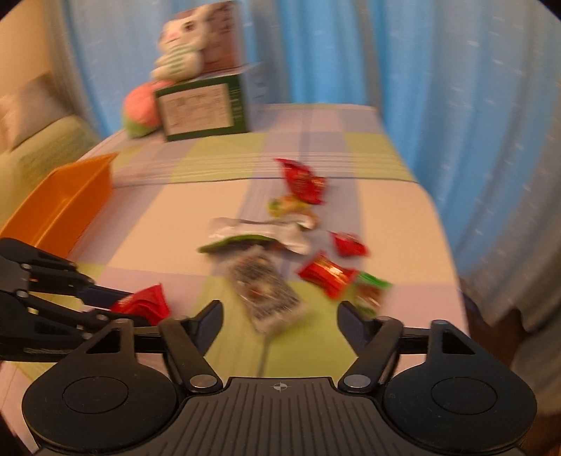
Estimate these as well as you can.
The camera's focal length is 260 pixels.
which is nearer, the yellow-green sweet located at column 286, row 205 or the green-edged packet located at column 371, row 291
green-edged packet

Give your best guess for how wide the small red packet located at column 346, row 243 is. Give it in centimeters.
2.3

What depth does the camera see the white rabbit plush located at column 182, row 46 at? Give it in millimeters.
408

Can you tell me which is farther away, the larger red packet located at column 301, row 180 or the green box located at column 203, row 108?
green box

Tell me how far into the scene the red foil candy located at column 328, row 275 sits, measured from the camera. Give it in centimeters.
22.2

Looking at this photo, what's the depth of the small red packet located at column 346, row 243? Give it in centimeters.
24.8

